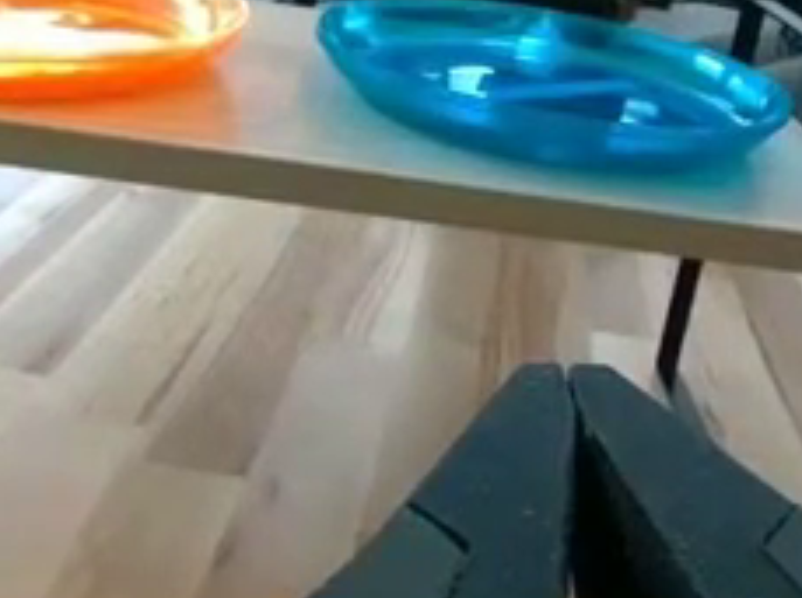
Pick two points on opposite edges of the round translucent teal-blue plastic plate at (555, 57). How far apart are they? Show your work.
True size: about 14.2 cm
Opposite edges: (323, 44), (774, 130)
Size in the image = sqrt((774 - 323)^2 + (130 - 44)^2) = 459 px
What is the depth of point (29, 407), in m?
0.446
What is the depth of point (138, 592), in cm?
35.9
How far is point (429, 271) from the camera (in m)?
0.642
